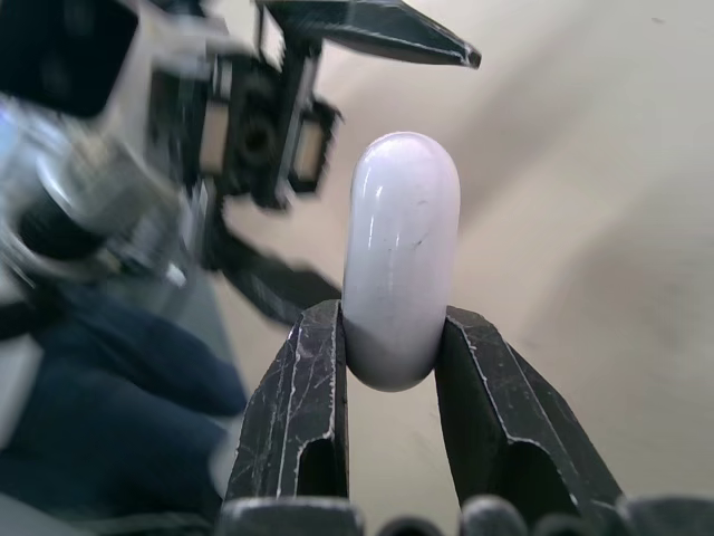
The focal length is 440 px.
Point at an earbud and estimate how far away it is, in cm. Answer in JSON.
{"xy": [405, 183], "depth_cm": 7.8}
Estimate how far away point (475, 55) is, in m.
0.107
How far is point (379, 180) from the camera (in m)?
0.079
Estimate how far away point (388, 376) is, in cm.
8.3
